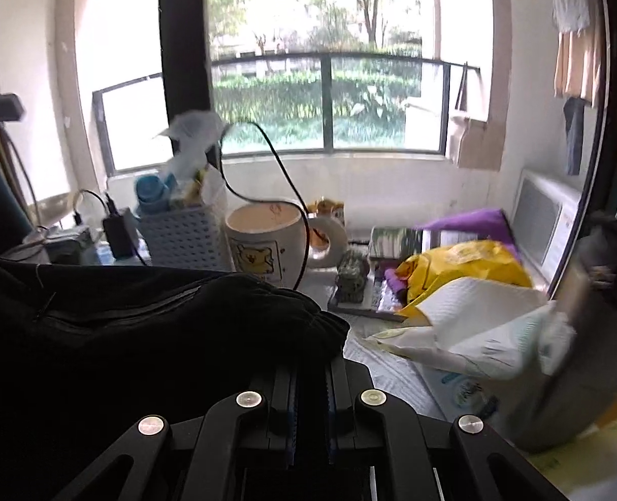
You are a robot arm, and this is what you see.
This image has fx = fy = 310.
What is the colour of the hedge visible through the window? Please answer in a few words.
Green

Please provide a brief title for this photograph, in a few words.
Cluttered surface beside a window

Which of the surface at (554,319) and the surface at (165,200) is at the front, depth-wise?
The surface at (554,319).

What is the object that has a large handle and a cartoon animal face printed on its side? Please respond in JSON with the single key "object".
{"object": "mug"}

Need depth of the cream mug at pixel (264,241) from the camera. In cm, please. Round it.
35 cm.

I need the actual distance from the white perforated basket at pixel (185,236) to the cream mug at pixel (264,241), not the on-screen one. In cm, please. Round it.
9 cm.

